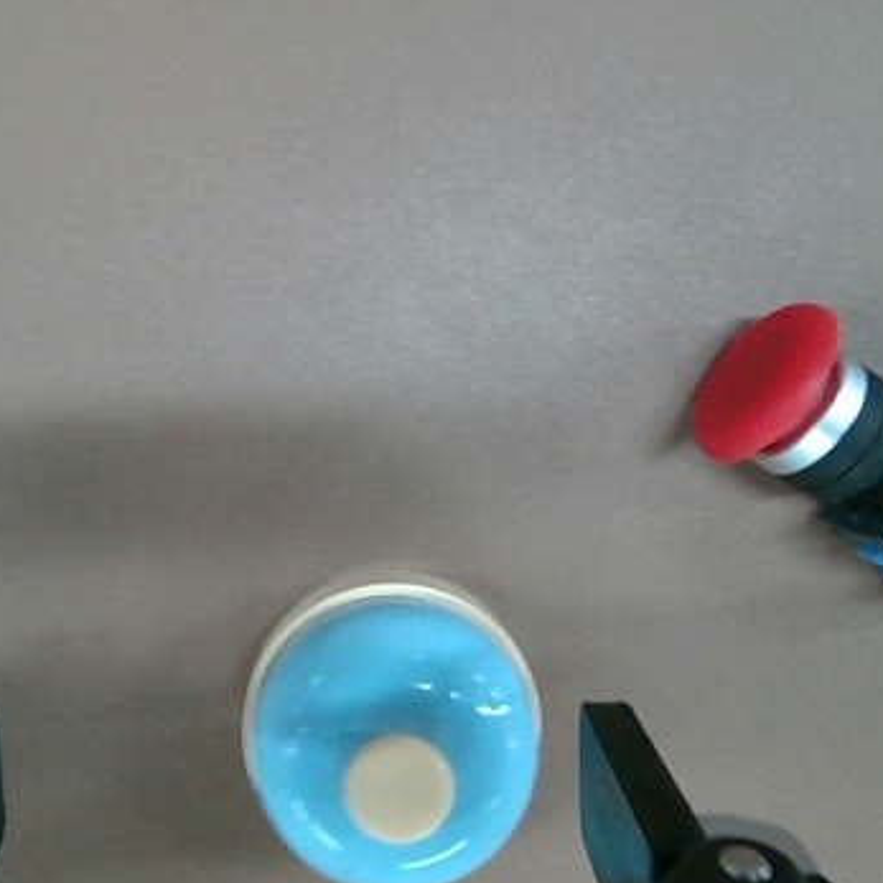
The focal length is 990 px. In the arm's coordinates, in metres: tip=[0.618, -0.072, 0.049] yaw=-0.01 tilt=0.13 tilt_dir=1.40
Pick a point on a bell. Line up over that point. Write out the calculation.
Bell: pixel (388, 764)
Going straight down, the gripper lands at: (295, 667)
Gap right in the picture ≈ 0.017 m
Gap up in the picture ≈ -0.015 m
Picture right, in the arm's axes = (cos(yaw), sin(yaw)) = (cos(-0.01), sin(-0.01)) = (1.000, -0.010)
Picture up, in the arm's axes = (-sin(yaw), cos(yaw)) = (0.010, 1.000)
Move = gap right × picture right + gap up × picture up = 0.017 × (1.000, -0.010) + (-0.015) × (0.010, 1.000) = (0.017, -0.015) m
New position = tip + move = (0.618, -0.072) + (0.017, -0.015) = (0.635, -0.087) m
Distance to move = √(0.017² + (-0.015)²) = 0.023 m
Lined up before moving (within 0.02 m)? 0.023 ≥ 0.02, so no
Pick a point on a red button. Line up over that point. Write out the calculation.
Red button: pixel (777, 388)
Going straight down, the gripper lands at: (295, 667)
Gap right in the picture ≈ 0.095 m
Gap up in the picture ≈ 0.054 m
Picture right, in the arm's axes = (cos(yaw), sin(yaw)) = (cos(-0.01), sin(-0.01)) = (1.000, -0.010)
Picture up, in the arm's axes = (-sin(yaw), cos(yaw)) = (0.010, 1.000)
Move = gap right × picture right + gap up × picture up = 0.095 × (1.000, -0.010) + 0.054 × (0.010, 1.000) = (0.096, 0.053) m
New position = tip + move = (0.618, -0.072) + (0.096, 0.053) = (0.714, -0.019) m
Distance to move = √(0.096² + 0.053²) = 0.110 m
Lined up before moving (within 0.02 m)? 0.110 ≥ 0.02, so no
